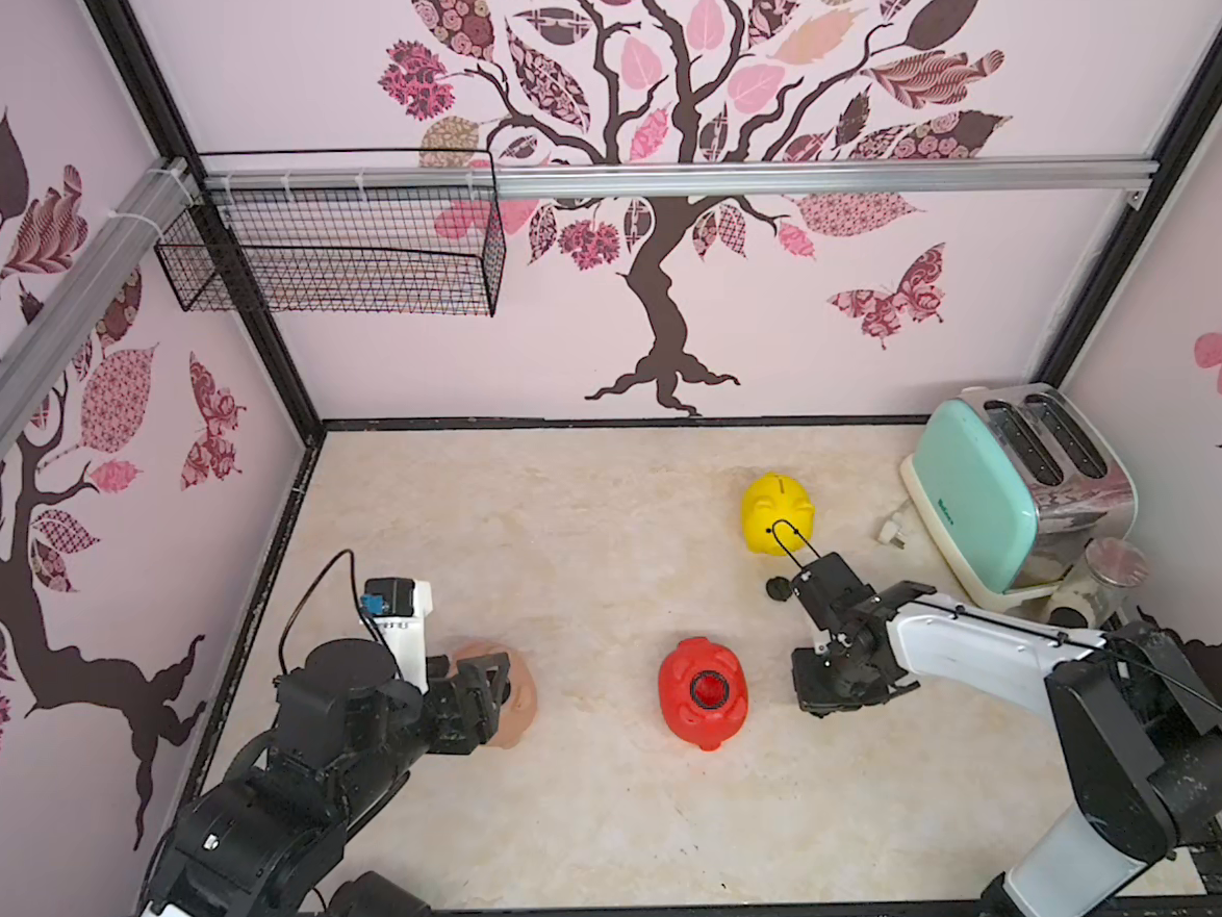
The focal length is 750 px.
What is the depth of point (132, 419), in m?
0.845
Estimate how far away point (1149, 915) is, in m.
0.787
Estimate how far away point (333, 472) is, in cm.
117.3
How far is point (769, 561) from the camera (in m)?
1.053
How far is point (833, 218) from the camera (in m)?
1.027
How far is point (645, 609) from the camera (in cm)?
102.2
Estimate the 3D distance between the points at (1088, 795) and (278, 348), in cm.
111.9
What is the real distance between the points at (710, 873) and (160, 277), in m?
0.889
